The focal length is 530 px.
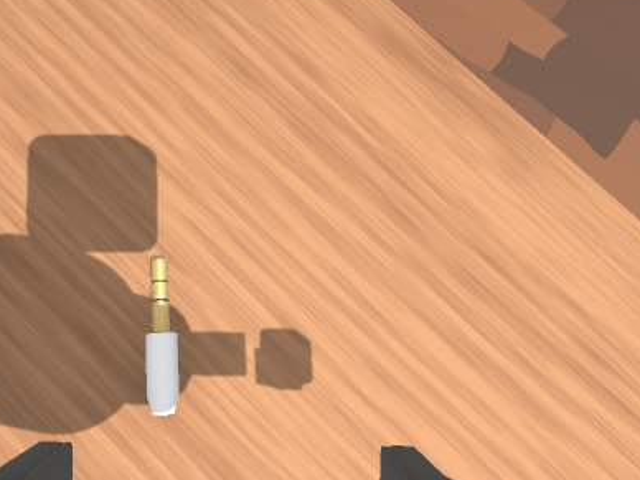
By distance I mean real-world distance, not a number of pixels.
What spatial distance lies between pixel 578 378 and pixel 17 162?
0.807 feet

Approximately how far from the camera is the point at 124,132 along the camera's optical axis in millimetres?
224

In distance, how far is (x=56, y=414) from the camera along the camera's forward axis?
0.632 feet

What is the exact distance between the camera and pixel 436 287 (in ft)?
0.722

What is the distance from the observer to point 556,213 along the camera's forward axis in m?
0.233

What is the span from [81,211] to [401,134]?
138mm

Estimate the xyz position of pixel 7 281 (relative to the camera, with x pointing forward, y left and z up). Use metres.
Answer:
(0.204, 0.126, -0.017)

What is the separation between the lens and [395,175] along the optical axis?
231mm

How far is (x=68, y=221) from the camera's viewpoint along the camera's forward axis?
0.696 feet

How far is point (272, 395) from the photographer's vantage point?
0.203 metres

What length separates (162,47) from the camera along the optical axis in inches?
9.27

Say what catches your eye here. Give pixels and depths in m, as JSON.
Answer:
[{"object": "plug", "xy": [162, 347], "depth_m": 0.192}]

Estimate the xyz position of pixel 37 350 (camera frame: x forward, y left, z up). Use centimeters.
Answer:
(19.8, 11.2, -4.4)
